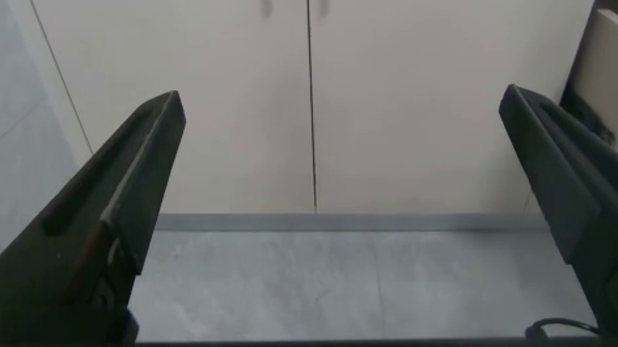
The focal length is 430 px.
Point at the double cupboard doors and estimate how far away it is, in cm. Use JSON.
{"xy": [314, 37], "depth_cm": 61.3}
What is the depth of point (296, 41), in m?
0.617
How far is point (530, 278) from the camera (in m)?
0.838
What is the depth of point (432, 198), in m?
0.814
